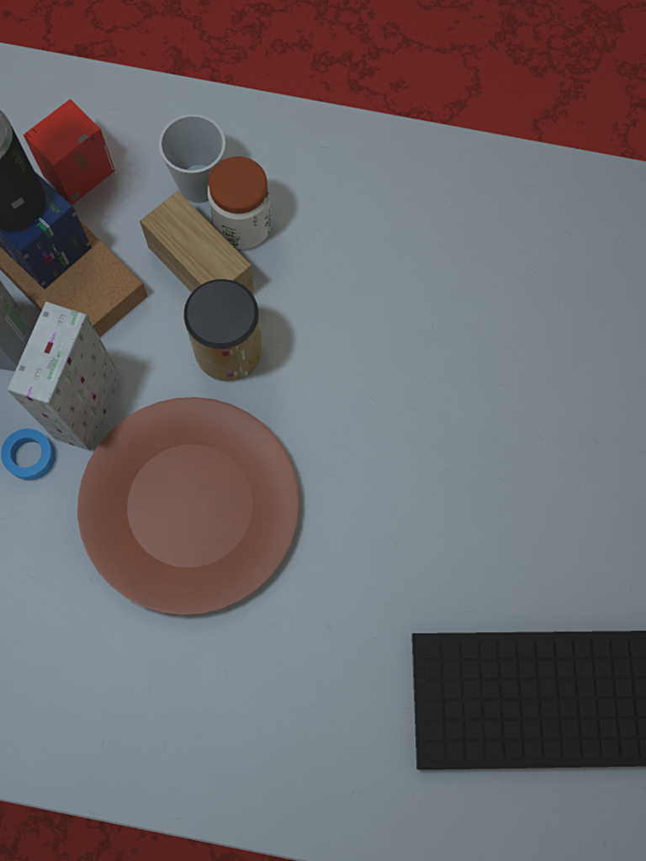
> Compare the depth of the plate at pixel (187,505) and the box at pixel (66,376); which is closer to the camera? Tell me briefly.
Going with the box.
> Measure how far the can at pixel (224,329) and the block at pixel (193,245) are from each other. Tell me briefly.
About 127 millimeters.
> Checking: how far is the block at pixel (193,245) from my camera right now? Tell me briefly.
The block at pixel (193,245) sits about 992 millimeters away.
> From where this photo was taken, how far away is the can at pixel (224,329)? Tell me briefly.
I'd say 920 millimeters.
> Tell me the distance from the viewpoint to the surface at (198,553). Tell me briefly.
The camera is 967 millimeters from the surface at (198,553).
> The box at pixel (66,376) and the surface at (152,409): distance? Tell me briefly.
They're about 154 millimeters apart.
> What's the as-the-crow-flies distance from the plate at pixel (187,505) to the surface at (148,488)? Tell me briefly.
Looks like 46 millimeters.
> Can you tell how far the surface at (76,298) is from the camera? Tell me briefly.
1002 millimeters.
